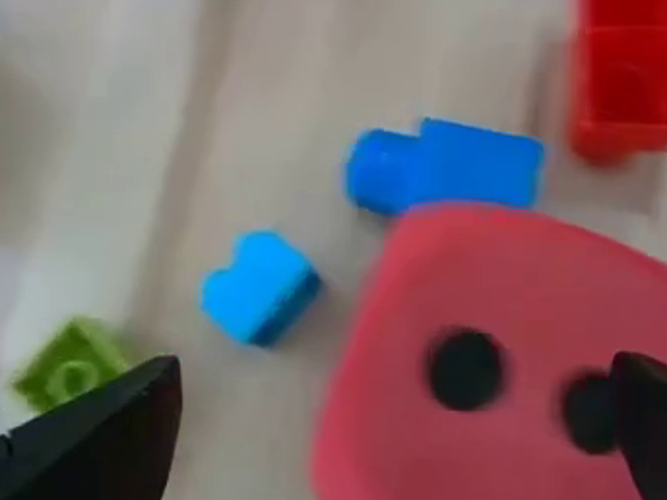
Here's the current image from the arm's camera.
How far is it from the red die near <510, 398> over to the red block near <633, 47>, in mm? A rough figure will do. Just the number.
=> 123
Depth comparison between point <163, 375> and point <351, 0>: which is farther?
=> point <351, 0>
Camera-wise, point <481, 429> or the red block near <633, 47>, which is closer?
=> point <481, 429>
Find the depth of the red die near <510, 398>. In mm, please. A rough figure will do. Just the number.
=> 129
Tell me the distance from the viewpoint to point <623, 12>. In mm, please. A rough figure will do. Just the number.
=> 196
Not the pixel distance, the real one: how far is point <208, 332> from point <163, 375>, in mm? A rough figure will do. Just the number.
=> 127
